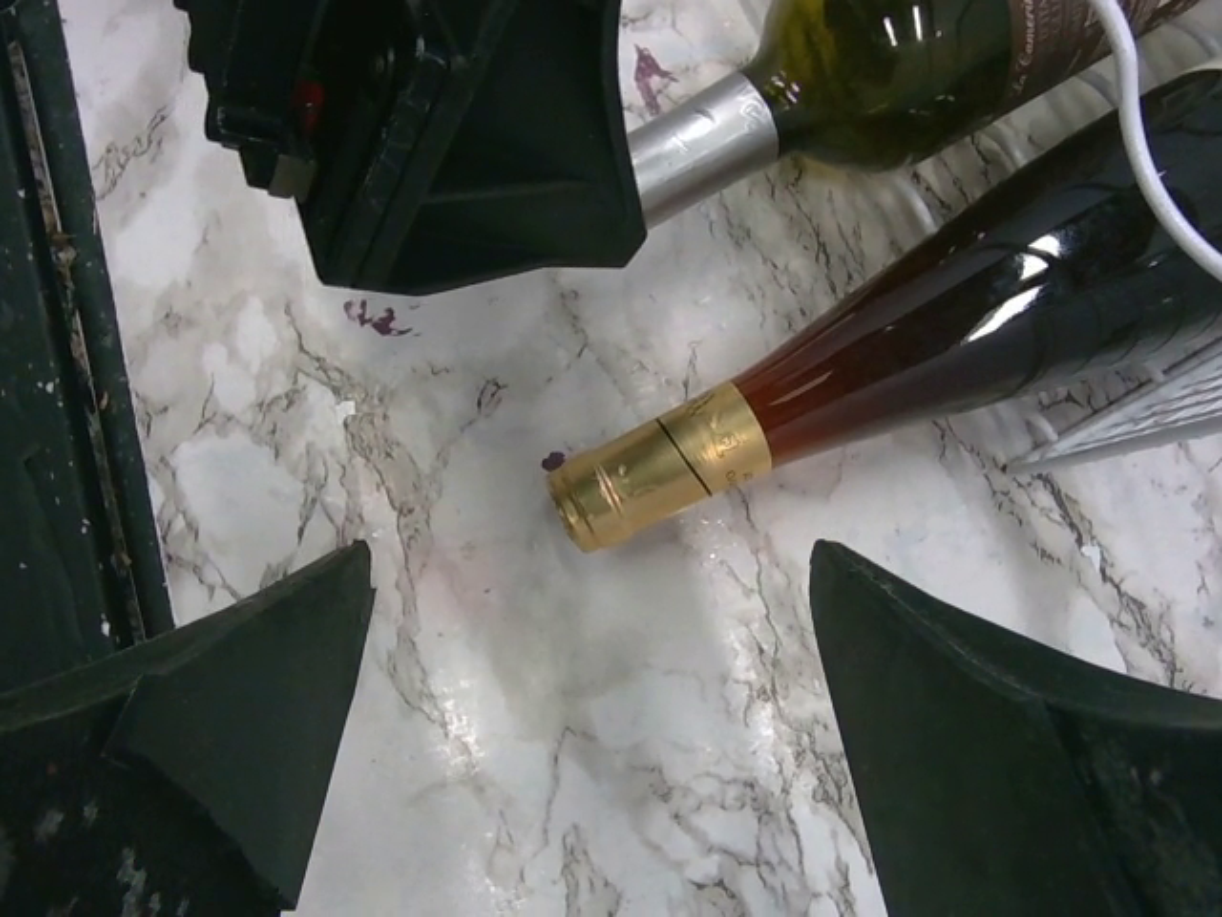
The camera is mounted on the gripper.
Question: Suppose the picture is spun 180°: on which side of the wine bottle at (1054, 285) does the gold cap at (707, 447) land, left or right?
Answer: Right.

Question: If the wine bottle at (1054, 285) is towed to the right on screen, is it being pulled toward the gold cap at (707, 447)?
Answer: No.

